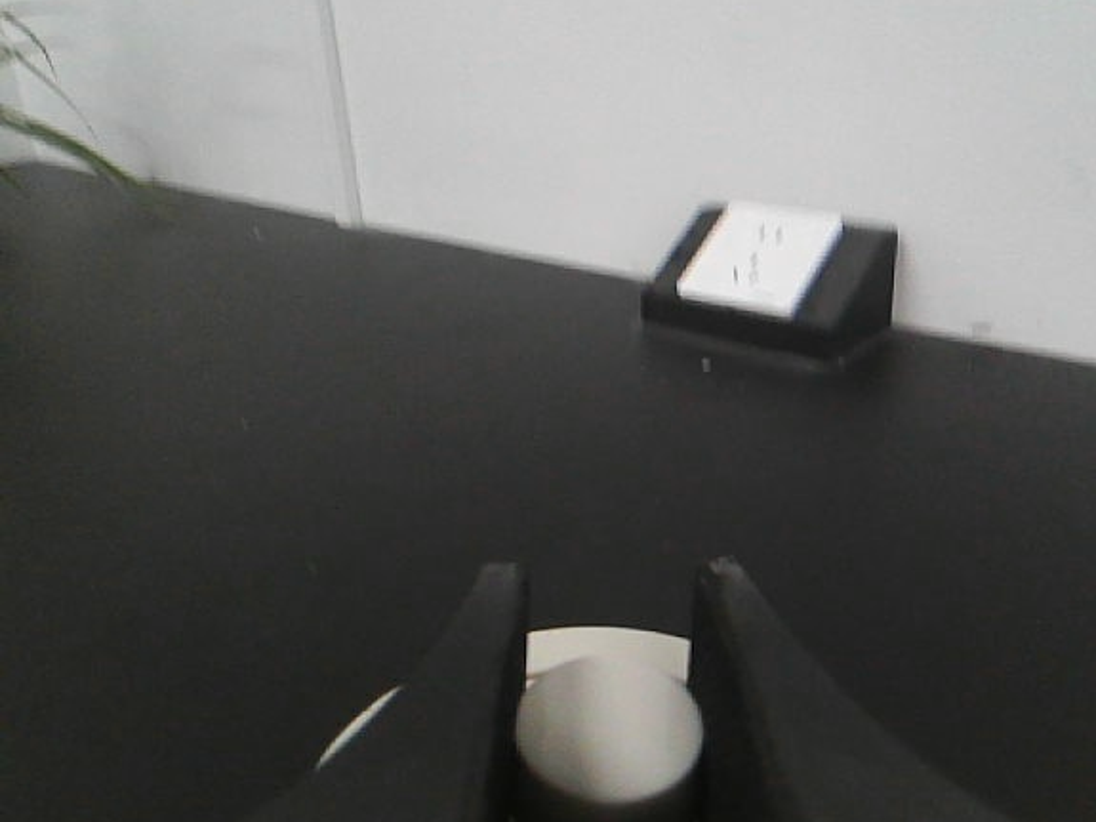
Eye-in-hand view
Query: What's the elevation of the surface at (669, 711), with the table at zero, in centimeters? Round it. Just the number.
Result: 15
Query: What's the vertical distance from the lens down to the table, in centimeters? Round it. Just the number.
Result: 23
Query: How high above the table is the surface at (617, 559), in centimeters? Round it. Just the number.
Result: 0
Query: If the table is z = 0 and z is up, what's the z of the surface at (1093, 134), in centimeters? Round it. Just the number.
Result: 13
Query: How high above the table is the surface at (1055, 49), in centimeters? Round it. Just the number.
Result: 18
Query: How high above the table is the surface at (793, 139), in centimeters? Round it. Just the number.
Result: 12
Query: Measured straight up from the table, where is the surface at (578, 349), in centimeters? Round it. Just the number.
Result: 0
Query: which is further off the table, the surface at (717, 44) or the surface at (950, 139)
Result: surface at (717, 44)
